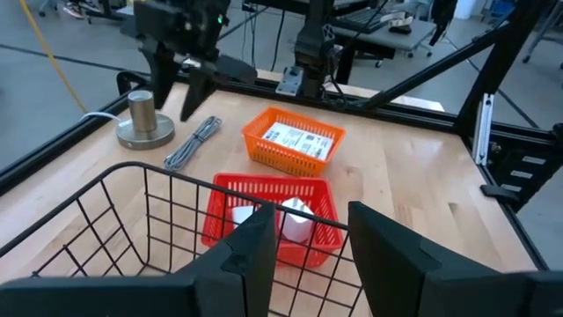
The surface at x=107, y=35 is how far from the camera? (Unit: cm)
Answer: 363.7 centimeters
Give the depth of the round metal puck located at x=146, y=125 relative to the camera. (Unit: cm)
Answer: 49.5 centimeters
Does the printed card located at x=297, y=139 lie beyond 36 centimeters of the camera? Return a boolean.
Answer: true
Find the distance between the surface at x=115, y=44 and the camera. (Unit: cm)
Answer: 341.4 centimeters
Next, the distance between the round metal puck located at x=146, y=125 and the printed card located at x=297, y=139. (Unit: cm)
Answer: 26.5 centimeters
